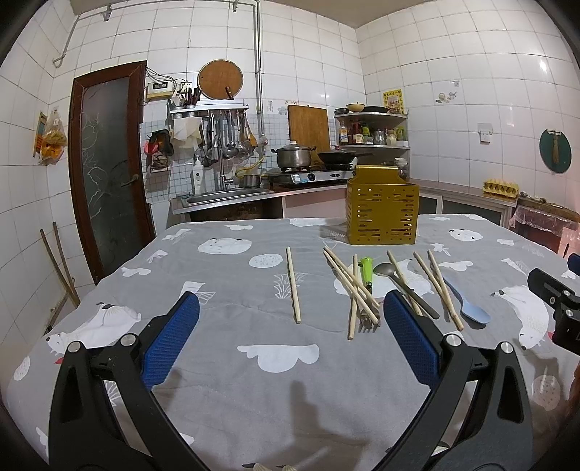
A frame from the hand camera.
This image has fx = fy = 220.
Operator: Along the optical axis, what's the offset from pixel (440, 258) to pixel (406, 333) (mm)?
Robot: -278
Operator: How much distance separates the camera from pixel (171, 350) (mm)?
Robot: 72
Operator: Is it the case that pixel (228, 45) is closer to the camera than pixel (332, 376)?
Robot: No
